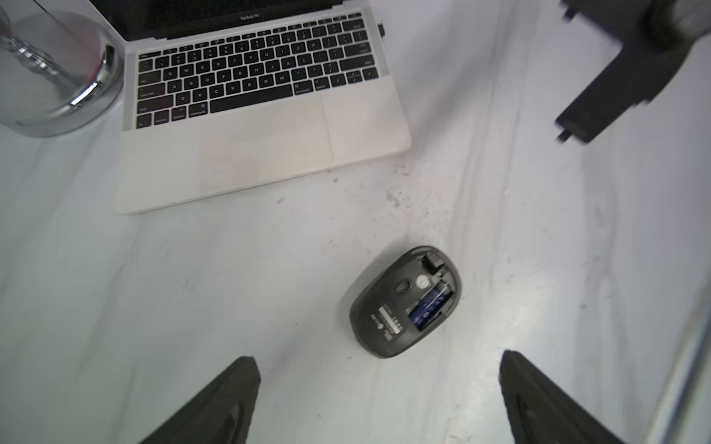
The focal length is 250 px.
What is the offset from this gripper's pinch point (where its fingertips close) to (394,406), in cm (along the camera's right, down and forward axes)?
(2.5, 9.1, 10.8)

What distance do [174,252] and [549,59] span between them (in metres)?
0.462

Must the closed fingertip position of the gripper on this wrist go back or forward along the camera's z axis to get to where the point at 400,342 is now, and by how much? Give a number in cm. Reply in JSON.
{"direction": "forward", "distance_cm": 9.5}

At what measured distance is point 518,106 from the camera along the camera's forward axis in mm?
285

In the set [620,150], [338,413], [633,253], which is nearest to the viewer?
[338,413]

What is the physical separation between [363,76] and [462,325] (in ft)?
0.884

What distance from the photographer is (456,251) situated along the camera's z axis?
23.9 centimetres

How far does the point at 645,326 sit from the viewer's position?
0.226 m

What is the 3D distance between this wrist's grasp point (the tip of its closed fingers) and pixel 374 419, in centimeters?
14.5

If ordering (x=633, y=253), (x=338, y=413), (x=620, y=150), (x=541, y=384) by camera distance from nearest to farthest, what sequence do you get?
(x=541, y=384), (x=338, y=413), (x=633, y=253), (x=620, y=150)

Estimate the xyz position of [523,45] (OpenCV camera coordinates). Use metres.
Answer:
(0.199, -0.205, 0.309)

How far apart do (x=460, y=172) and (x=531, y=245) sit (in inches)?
3.78

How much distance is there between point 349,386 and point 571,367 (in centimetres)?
19.2

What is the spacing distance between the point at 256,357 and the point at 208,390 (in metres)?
0.158

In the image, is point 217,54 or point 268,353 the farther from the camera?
point 217,54

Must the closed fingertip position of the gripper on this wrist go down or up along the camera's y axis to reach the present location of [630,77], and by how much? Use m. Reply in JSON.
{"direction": "up", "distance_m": 0.103}

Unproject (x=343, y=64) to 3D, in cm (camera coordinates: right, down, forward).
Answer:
(-2.3, -17.4, 29.3)

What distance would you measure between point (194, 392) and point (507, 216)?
317mm

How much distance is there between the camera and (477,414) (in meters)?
0.204

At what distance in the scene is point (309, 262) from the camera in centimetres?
23.3

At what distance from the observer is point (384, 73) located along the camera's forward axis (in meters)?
0.292

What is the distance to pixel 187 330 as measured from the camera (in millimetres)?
215

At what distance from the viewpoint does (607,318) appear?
8.93 inches

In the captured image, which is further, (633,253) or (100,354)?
(633,253)

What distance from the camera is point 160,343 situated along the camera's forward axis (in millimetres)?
211

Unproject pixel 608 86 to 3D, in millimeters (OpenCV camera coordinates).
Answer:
(98, -51, 99)

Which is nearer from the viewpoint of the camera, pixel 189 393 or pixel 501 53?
pixel 189 393
